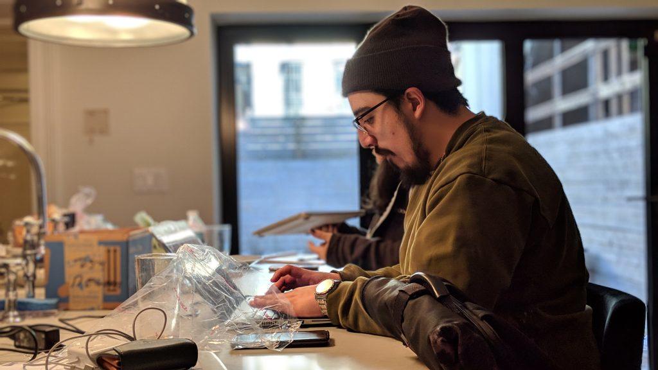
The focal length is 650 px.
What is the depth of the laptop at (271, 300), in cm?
110.3
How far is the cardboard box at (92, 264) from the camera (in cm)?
150.5
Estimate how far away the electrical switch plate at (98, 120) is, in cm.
327.1
